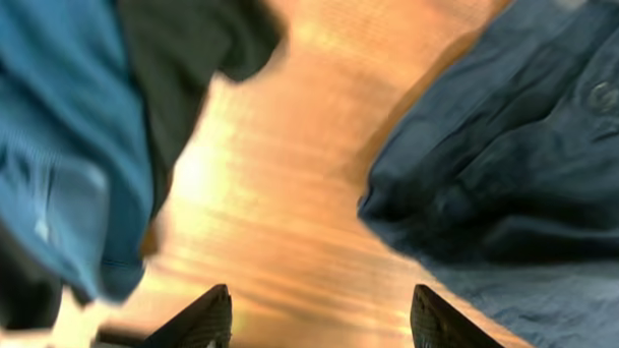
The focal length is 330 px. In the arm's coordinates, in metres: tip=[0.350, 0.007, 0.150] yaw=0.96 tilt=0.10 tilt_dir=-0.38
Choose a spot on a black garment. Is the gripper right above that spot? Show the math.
Black garment: pixel (191, 37)
Spot straight below the gripper: (318, 112)
Error right in the image ≈ -0.067 m
Error up in the image ≈ 0.053 m
Image right, in the arm's axes = (cos(yaw), sin(yaw)) = (cos(0.96), sin(0.96)) = (0.574, 0.819)
Image up, in the arm's axes = (-sin(yaw), cos(yaw)) = (-0.819, 0.574)
Move = error right × image right + error up × image up = -0.067 × (0.574, 0.819) + 0.053 × (-0.819, 0.574) = (-0.082, -0.024) m
Target = tip + move = (0.350, 0.007) + (-0.082, -0.024) = (0.268, -0.017) m
Length of the move = √((-0.082)² + (-0.024)²) = 0.085 m
Lined up (within 0.02 m)? 0.085 ≥ 0.02, so no
